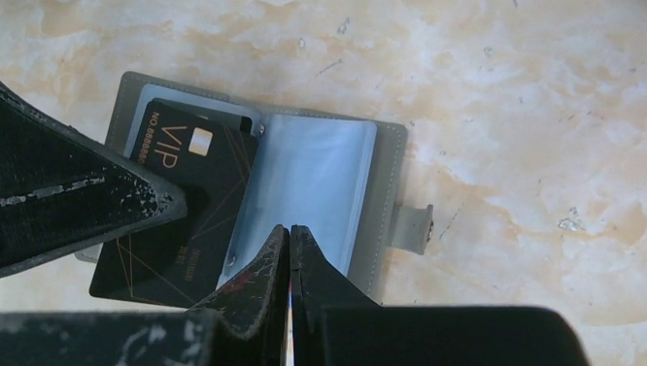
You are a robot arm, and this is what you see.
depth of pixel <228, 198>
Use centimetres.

20.0

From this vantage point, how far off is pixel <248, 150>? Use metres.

0.210

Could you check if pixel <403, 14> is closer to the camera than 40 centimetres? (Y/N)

Y

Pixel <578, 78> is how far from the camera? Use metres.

0.215

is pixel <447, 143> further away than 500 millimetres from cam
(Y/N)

N

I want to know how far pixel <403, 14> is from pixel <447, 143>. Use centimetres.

7.7

